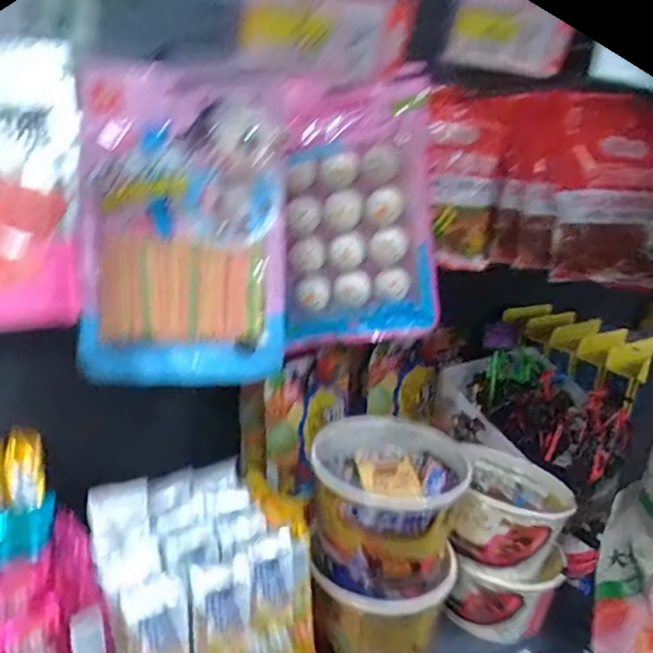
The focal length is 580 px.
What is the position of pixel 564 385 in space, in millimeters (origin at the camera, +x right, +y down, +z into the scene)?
(339, 84, 832)

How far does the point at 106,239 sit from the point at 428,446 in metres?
0.37

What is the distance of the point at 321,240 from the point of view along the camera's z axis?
60.4 cm

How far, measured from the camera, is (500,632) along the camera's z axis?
2.087ft

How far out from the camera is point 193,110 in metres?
0.51

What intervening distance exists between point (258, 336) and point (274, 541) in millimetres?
176

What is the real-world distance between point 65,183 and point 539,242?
44.7 centimetres

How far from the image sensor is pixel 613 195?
1.734 ft

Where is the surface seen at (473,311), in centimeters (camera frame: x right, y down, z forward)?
(26.9, -2.8, 107.4)

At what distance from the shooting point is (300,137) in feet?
1.82

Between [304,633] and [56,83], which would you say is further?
[304,633]

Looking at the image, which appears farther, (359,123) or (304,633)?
(359,123)

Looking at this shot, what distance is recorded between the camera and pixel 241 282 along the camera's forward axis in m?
0.52

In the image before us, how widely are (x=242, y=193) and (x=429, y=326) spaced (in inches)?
9.23

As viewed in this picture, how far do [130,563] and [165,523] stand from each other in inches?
1.82

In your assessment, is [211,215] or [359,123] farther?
[359,123]

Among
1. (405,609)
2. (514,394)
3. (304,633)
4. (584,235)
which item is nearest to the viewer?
(304,633)

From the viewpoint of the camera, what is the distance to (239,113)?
0.51 metres

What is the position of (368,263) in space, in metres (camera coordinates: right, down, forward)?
(0.045, -0.066, 0.617)

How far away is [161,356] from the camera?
1.710 feet

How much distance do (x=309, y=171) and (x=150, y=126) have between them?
6.14 inches

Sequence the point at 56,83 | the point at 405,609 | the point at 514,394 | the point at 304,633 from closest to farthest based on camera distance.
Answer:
the point at 56,83 → the point at 304,633 → the point at 405,609 → the point at 514,394

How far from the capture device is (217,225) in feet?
1.67
